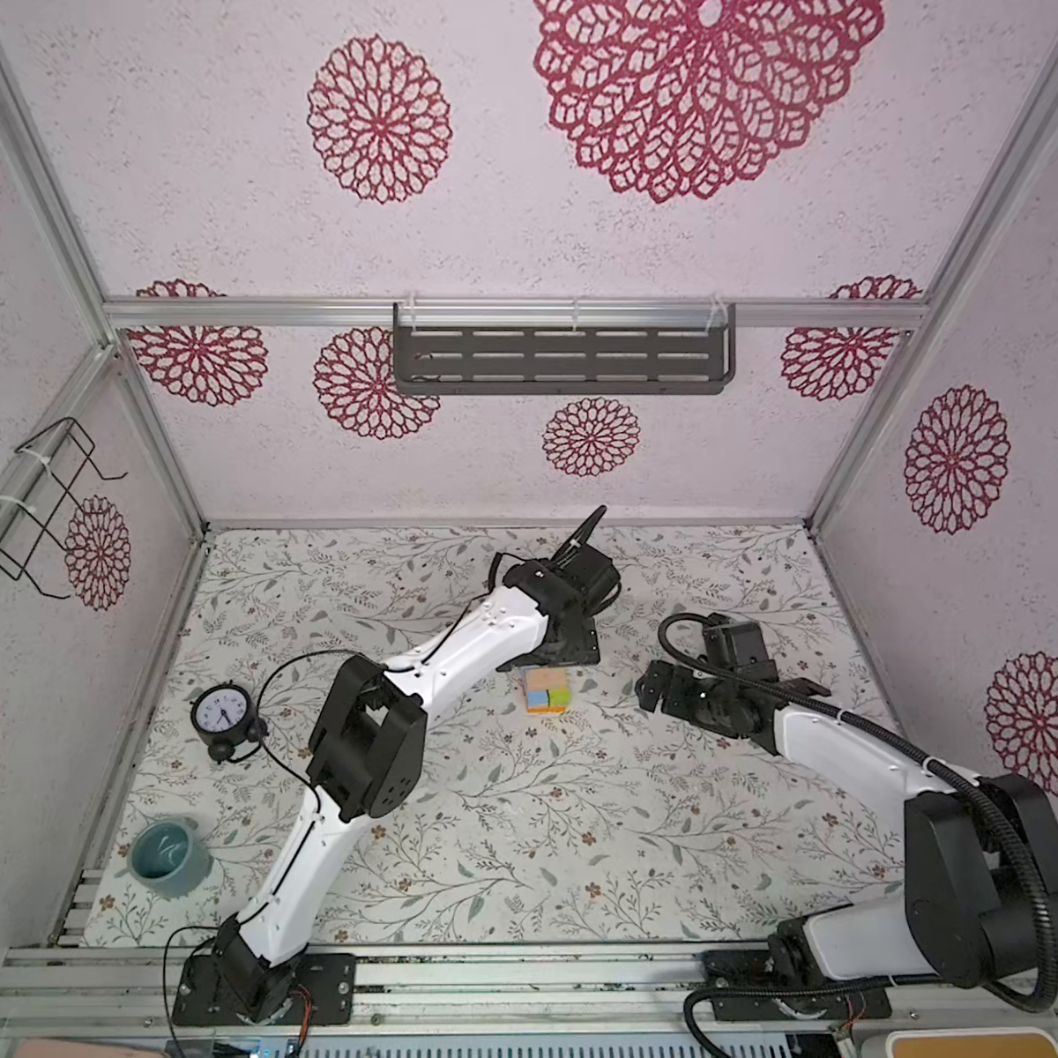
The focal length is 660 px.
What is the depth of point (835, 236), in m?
0.886
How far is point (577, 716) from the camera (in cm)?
98.5
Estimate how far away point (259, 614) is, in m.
1.108
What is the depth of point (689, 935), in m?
0.796
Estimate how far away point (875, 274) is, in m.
0.928
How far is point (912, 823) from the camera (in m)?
0.462
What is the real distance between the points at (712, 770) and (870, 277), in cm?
73.7
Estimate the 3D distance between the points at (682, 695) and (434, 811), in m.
0.366
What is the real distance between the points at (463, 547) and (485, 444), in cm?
19.1
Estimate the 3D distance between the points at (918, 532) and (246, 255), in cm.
107.5
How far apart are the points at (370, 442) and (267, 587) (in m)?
0.312
